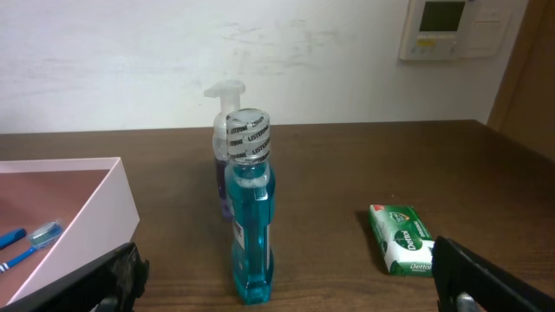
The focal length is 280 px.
does the gripper's pointing line pass within 2 cm of the teal mouthwash bottle at [249, 172]
Nope.

Tell the distance of the fingers tips to the toothbrush at [43, 237]. Give it in centimeters. A rough figure will do. Digits only.
35

how far ahead of the gripper tips is the green soap packet along its axis
Give it in centimeters. A rough figure will do. Digits only.
16

Find the left/right offset of the green soap packet relative to the tips of the gripper. Give it in centimeters. A rough figure will do. Digits only. Count right as positive.
+13

